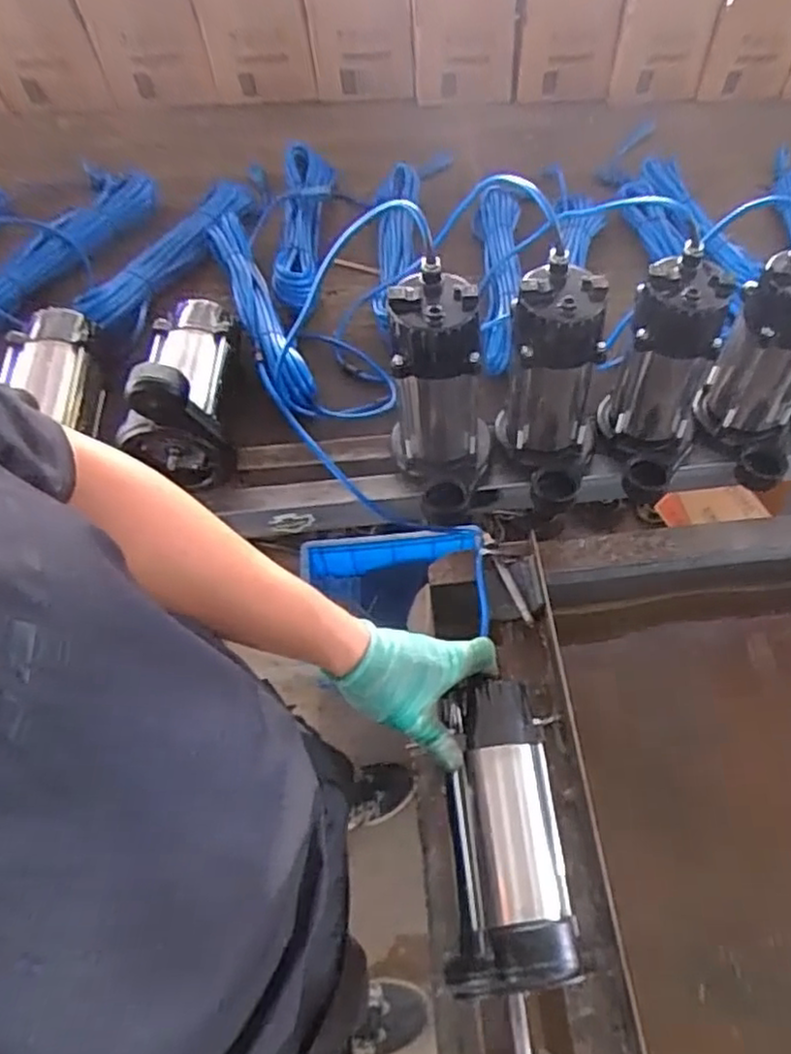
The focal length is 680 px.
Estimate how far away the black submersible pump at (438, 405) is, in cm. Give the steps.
Endpoints: (435, 255), (444, 524)
Actual size ≈ 28.8 cm
Size in the image = √((444 - 435)² + (524 - 255)²) = 269 px
Depth = focal length · actual size / size in the image = 680 · 28.8 / 269 = 72.8 cm
